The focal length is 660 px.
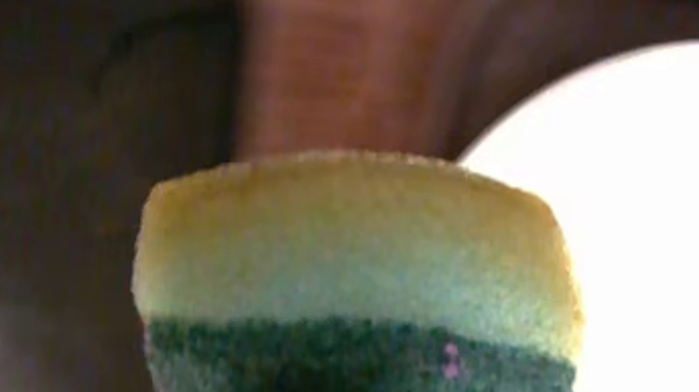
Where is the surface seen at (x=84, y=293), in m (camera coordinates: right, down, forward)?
(-0.088, 0.032, 0.220)

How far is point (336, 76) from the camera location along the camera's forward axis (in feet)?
0.684

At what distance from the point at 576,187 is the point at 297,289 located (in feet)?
0.572

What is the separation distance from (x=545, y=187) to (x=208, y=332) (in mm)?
171

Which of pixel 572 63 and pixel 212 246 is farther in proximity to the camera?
pixel 572 63

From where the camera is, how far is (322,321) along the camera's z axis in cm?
6.8

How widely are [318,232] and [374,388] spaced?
18mm

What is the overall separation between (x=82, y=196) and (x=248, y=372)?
160 mm

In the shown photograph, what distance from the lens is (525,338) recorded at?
73mm

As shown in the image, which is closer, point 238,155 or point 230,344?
point 230,344

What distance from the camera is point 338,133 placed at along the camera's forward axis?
21.3 cm

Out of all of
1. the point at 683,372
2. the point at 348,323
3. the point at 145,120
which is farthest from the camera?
the point at 683,372

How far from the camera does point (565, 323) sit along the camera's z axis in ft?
0.252

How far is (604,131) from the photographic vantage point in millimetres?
218

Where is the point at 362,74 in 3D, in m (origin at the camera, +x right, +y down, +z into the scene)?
(0.004, -0.038, 0.209)

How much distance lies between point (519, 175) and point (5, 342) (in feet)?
0.593

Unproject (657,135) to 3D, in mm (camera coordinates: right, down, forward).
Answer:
(103, -21, 220)

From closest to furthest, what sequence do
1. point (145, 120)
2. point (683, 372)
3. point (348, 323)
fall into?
1. point (348, 323)
2. point (145, 120)
3. point (683, 372)

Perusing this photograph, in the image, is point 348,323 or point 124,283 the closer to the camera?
point 348,323

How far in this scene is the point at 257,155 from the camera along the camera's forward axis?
0.214 meters

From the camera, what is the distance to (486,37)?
0.207 metres

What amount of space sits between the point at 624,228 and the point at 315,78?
0.388 feet

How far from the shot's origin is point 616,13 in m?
0.208
